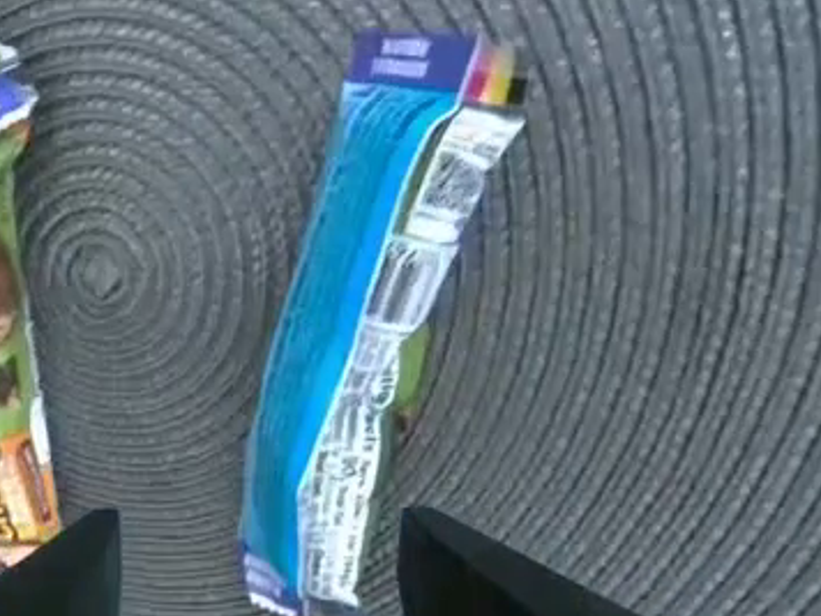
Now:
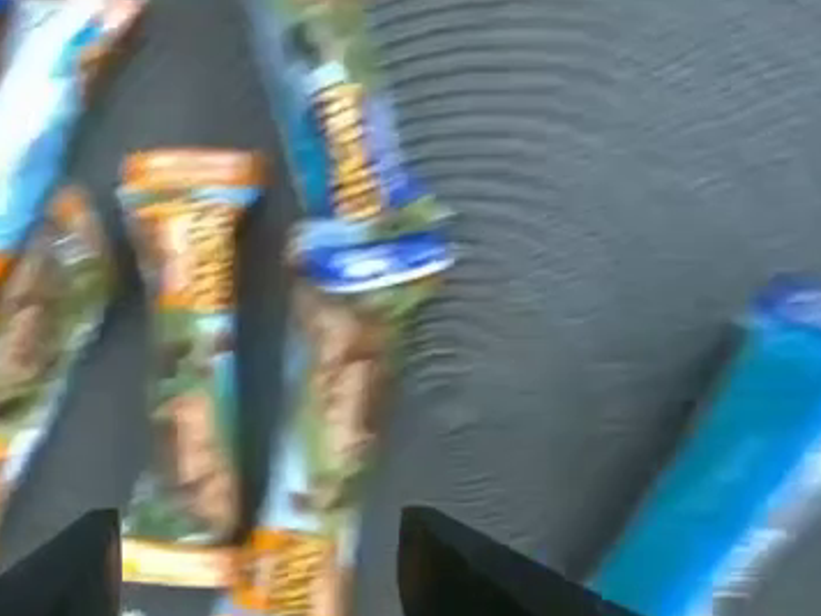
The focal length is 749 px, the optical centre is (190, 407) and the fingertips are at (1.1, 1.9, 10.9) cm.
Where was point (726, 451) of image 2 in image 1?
[330, 241]
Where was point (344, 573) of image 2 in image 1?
[43, 472]
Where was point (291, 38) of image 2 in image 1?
out of view
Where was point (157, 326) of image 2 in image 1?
out of view
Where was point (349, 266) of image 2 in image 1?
out of view
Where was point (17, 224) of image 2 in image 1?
out of view
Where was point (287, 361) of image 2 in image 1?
out of view
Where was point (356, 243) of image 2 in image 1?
out of view
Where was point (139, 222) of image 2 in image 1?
out of view
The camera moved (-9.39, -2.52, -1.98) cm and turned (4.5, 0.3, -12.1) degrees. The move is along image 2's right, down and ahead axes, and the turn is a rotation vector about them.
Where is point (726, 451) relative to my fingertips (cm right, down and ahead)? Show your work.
Match in image 1: (330, 241)
Lens distortion: small
Without the rotation = (330, 241) rotated by (-4.5, -0.3, 12.1) degrees = (349, 333)
Shift in x = 349 − 726 = -377 px
Pixels from centre = 349 − 190 = 159 px
Depth = (focal length × move right − pixels from centre × move ahead) / shift = (749 × (-9.39) − 159 × (-1.98)) / (-377) = (-7033.11 − (-314.82)) / (-377) = -6718.29 / (-377) = 17.8 cm
Right of the camera ≈ 12.9 cm
Down from the camera ≈ 1.1 cm
From the fingertips = (right, down, depth) − fingertips = (12.9, 1.1, 17.8) − (1.1, 1.9, 10.9) = (11.8, -0.8, 6.9) cm
Is that point where the fingertips would close? no
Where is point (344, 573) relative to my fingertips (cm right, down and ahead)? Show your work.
Match in image 1: (43, 472)
Lens distortion: small
Without the rotation = (43, 472) rotated by (-4.5, -0.3, 12.1) degrees = (21, 498)
Shift in x = 21 − 344 = -323 px
Pixels from centre = 21 − 190 = -169 px
Depth = (focal length × move right − pixels from centre × move ahead) / shift = (749 × (-9.39) − (-169) × (-1.98)) / (-323) = (-7033.11 − 334.62) / (-323) = -7367.73 / (-323) = 22.8 cm
Right of the camera = (x − centre x) × depth / focal length = (344 − 190) × 22.8 / 749 = 4.7 cm
Down from the camera = (y − centre y) × depth / focal length = (573 − 407) × 22.8 / 749 = 5.1 cm
From the fingertips = (right, down, depth) − fingertips = (4.7, 5.1, 22.8) − (1.1, 1.9, 10.9) = (3.6, 3.2, 11.9) cm
Is that point where the fingertips would close? no
